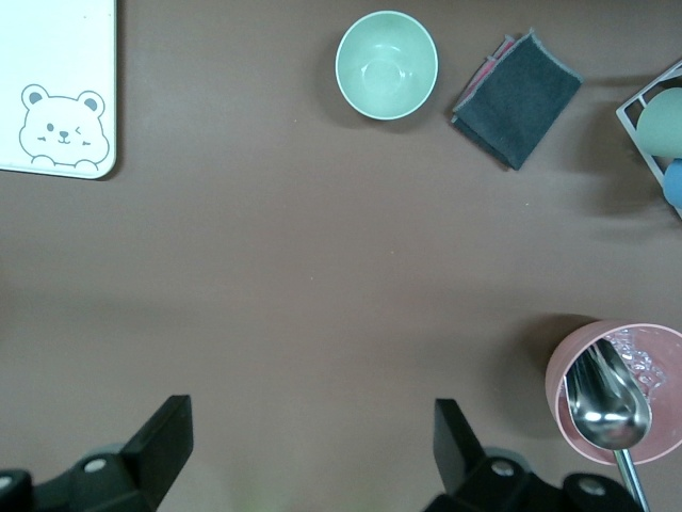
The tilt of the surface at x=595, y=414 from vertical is 61 deg.
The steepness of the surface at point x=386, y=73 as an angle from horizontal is 7 deg.
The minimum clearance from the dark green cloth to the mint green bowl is 4.2 cm.
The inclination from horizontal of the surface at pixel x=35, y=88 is 1 deg.
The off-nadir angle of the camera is 10 deg.
